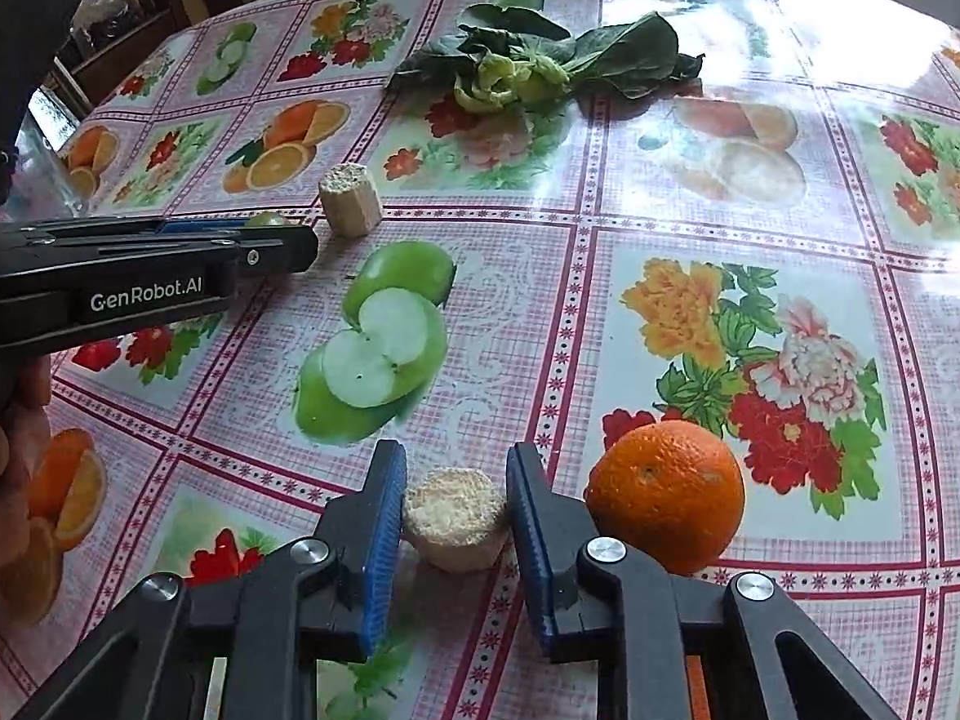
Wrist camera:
Prompt: Which edge should a side-to-side scan start from, left or right, if the green fruit near x=419, y=267 is meant to come after the small orange near x=46, y=491?
A) left B) right
Response: A

Prompt: Hit the small orange near x=46, y=491 from its right side, as seen in the image: would it move toward the picture's middle?
A) no B) yes
Response: A

